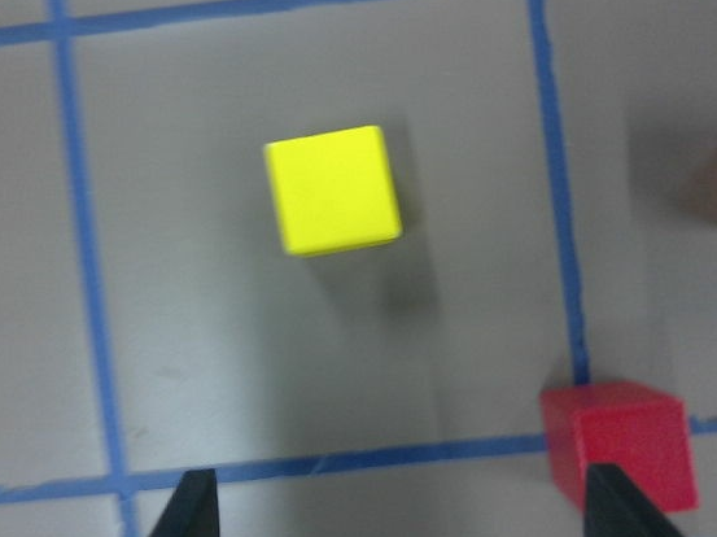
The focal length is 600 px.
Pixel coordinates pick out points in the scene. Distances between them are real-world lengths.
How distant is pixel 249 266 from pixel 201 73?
0.104 m

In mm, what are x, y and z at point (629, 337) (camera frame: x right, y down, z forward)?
(138, 35, 308)

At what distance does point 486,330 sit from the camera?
1.014 feet

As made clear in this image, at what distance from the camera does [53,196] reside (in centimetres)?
31.3

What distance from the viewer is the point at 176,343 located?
312 mm

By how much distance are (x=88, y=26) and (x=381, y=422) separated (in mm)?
257

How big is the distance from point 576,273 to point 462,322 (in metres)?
0.063

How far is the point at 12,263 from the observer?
31.3cm

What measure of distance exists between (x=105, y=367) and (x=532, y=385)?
0.221 metres

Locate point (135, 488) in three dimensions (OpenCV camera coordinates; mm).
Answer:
(-117, 115, 314)

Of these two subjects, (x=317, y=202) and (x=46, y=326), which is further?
(x=46, y=326)

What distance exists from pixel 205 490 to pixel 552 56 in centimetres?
26.9

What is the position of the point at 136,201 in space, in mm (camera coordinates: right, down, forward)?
(-116, -35, 312)

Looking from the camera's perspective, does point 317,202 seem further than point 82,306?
No

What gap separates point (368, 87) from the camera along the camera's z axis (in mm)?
309

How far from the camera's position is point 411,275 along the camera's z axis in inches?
12.18

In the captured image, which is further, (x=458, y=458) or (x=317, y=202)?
(x=458, y=458)

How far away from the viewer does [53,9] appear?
31.2 centimetres

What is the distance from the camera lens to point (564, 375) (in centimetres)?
30.9

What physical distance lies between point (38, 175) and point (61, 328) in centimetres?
8.1

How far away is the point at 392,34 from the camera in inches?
12.16
